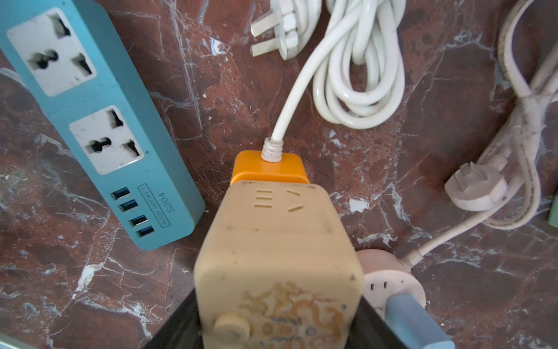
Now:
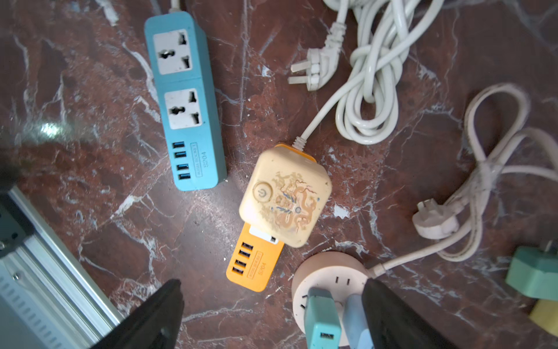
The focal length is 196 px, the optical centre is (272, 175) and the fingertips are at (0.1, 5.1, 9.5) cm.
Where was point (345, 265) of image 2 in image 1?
[379, 269]
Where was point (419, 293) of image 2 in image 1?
[457, 262]
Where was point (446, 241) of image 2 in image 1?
[494, 208]
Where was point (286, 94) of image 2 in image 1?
[254, 72]
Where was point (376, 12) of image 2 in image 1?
out of view
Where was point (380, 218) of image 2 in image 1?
[405, 198]
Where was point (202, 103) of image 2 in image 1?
[134, 124]
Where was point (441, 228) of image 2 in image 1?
[489, 197]
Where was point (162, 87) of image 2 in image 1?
[60, 116]
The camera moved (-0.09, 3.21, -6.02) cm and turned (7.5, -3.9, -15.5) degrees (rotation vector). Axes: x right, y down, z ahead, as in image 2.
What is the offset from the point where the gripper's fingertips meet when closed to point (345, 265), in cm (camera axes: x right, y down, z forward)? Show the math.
In image 1: (379, 269)
Lens distortion: small
With the camera's turn undone = (379, 269) rotated by (-7.5, 3.9, 15.5) degrees = (370, 339)
Disparity in y = 339 - 265 = 74 px
Pixels from centre = 339 - 175 = 164 px
Depth = (focal length * move down - pixels from centre * move ahead) / disparity = (196 * 3.21 - 164 * (-6.02)) / 74 = (629.16 - (-987.28)) / 74 = 1616.44 / 74 = 21.8 cm
Right of the camera: about 8.2 cm
Down from the camera: about 9.4 cm
From the fingertips = (right, down, depth) - fingertips = (8.2, 9.4, 21.8) - (0.1, 5.1, 9.5) = (8.1, 4.3, 12.3) cm
Between the fingers? no
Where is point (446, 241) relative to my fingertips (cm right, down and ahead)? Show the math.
In image 1: (494, 208)
Lens distortion: small
With the camera's turn undone = (494, 208) rotated by (-7.5, 3.9, 15.5) degrees = (517, 309)
Disparity in x = 517 - 446 = 71 px
Pixels from centre = 517 - 272 = 245 px
Depth = (focal length * move right - pixels from centre * move ahead) / disparity = (196 * (-0.09) - 245 * (-6.02)) / 71 = (-17.64 - (-1474.9)) / 71 = 1457.26 / 71 = 20.5 cm
Right of the camera: about 18.3 cm
Down from the camera: about 6.4 cm
From the fingertips = (right, down, depth) - fingertips = (18.3, 6.4, 20.5) - (0.1, 5.1, 9.5) = (18.2, 1.3, 11.0) cm
Between the fingers? no
